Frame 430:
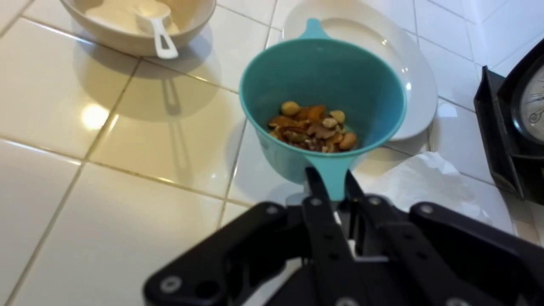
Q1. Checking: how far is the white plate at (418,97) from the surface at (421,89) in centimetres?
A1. roughly 1.7cm

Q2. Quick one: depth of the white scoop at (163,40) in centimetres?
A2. roughly 22.7cm

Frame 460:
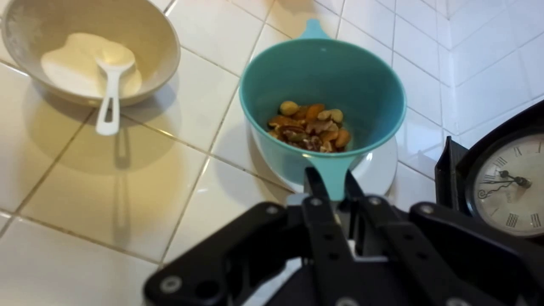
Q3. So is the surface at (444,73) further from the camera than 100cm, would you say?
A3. no

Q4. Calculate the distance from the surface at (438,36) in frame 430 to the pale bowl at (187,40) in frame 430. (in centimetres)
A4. roughly 43.2cm

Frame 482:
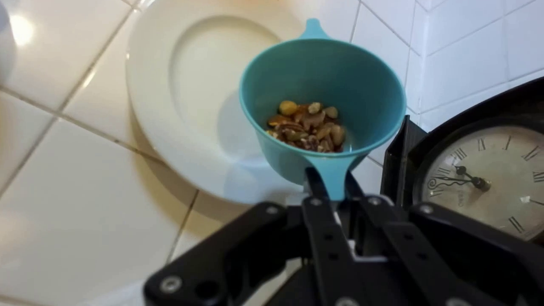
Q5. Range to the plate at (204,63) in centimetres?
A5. roughly 28.1cm

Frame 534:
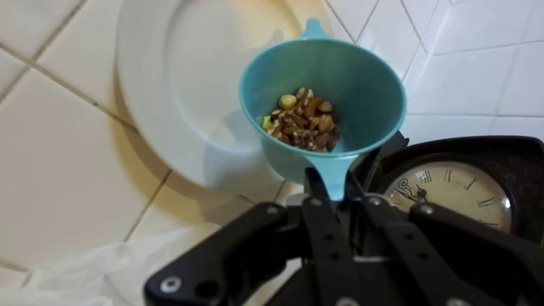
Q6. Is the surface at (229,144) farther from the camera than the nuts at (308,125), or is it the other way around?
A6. the surface at (229,144)

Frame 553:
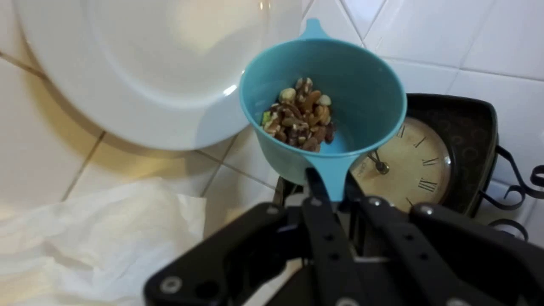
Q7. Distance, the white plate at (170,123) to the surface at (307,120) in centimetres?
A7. roughly 10.9cm

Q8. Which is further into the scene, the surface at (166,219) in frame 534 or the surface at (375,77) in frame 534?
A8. the surface at (166,219) in frame 534

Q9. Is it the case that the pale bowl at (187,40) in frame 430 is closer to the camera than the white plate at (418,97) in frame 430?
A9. yes

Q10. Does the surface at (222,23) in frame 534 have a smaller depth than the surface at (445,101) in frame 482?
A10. yes

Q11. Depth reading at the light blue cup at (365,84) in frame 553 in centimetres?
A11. roughly 20.7cm

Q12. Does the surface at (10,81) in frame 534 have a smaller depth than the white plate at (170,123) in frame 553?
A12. yes

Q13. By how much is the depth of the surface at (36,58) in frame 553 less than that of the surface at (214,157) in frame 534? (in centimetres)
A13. 8.4cm

